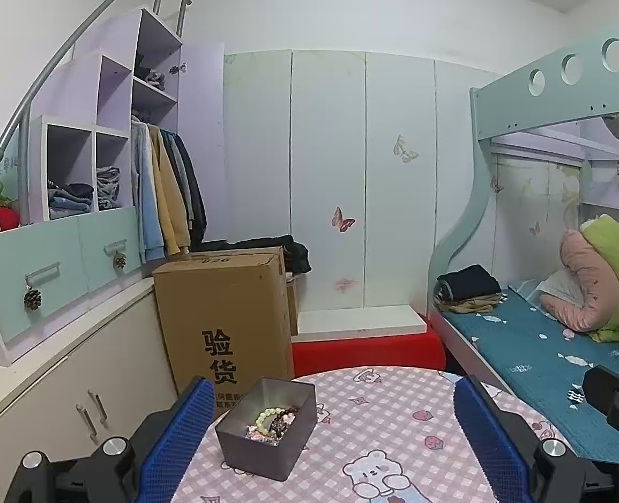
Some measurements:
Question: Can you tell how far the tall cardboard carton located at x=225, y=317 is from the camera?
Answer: Somewhere near 43.1 in.

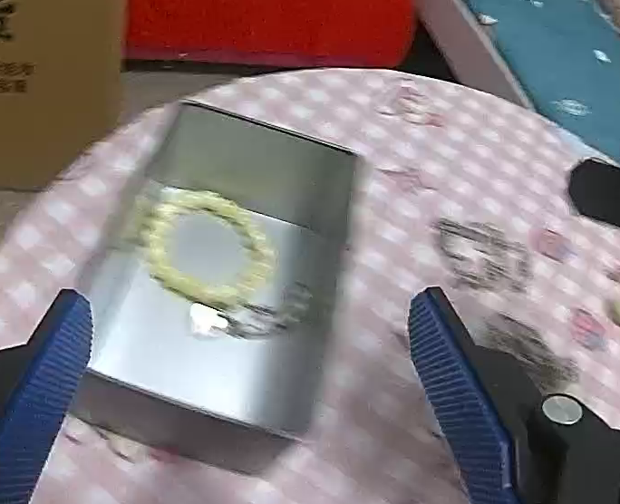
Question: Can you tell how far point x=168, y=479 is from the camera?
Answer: Somewhere near 8.8 in.

